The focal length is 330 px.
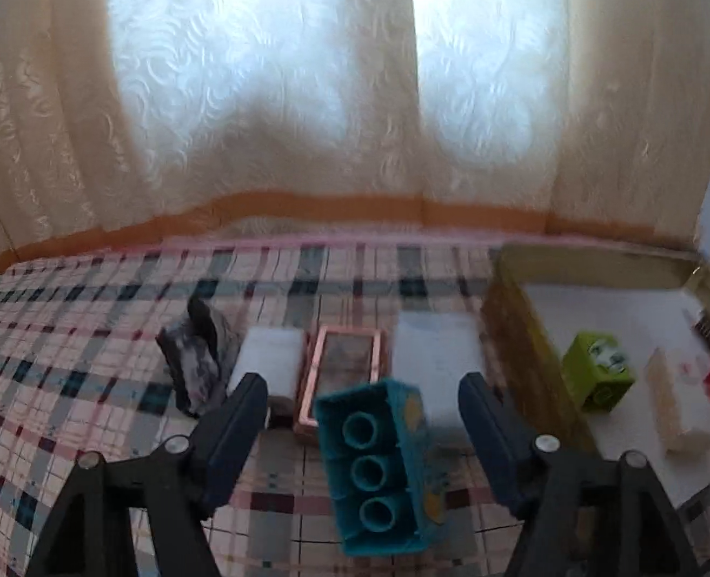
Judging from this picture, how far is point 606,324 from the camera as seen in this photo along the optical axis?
209 millimetres

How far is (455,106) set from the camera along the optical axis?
0.809ft

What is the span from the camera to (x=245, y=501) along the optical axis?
0.13 meters

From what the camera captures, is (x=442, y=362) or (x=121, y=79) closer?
(x=442, y=362)

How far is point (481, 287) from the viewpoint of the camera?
0.26 meters

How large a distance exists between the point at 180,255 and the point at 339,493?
279mm

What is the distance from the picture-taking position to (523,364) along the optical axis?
0.546 ft

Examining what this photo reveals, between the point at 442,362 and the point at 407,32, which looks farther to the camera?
the point at 407,32

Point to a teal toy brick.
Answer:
[376, 469]

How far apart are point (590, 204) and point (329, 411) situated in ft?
1.19

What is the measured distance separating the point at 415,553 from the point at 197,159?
35.1 cm

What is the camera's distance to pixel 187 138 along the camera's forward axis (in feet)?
0.86

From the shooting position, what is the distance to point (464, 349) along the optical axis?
0.583ft

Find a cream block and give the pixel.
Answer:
(674, 415)

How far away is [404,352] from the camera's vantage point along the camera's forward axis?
0.581 ft

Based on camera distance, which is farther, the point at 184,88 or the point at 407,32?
the point at 184,88

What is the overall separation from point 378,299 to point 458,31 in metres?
0.23

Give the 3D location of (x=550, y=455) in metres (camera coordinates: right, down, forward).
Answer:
(0.048, 0.041, 0.063)

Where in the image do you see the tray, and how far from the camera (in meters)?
(501, 302), 0.202 meters

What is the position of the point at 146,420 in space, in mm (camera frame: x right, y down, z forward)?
(-127, 79, 160)
